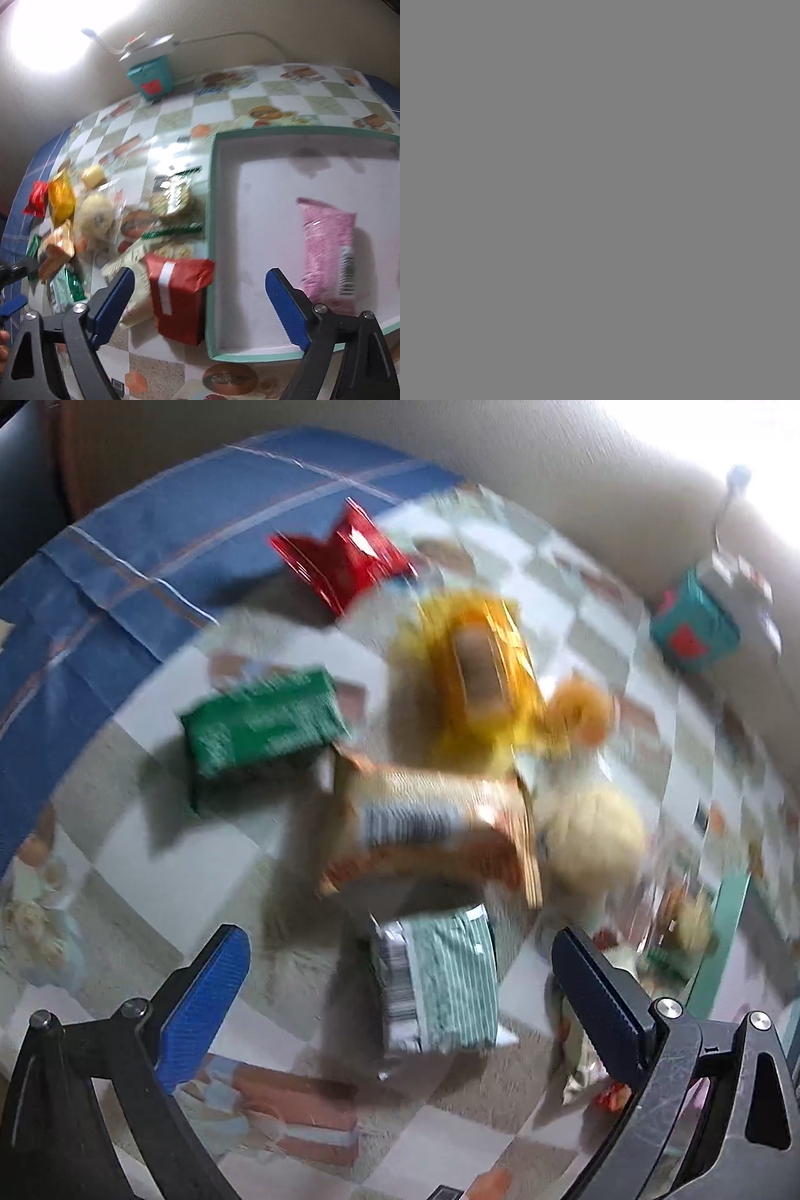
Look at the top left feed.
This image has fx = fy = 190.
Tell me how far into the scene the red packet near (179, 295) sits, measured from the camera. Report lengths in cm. Approximately 12.5 cm.
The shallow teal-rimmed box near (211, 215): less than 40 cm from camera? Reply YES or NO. YES.
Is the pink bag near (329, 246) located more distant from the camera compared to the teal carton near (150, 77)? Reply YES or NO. NO.
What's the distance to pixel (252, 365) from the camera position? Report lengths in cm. Approximately 11.4 cm.
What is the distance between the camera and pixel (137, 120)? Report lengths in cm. Approximately 33.5 cm.
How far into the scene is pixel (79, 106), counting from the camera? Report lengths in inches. Approximately 16.4 in.
